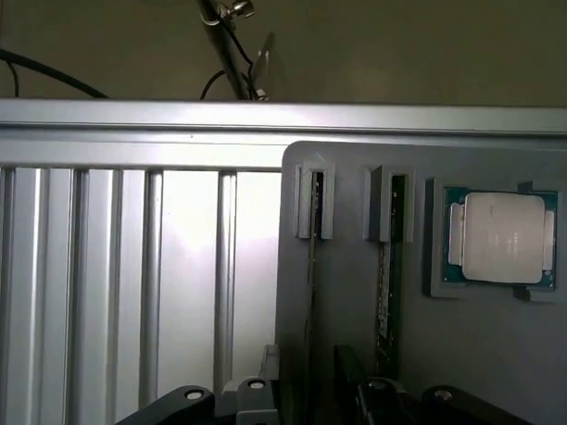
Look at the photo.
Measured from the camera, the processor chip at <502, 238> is 0.171m away.
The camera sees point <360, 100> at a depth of 1.082m.
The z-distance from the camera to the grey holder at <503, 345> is 0.182m.
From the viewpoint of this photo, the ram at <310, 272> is 0.173m away.
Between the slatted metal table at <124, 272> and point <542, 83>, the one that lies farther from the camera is point <542, 83>.
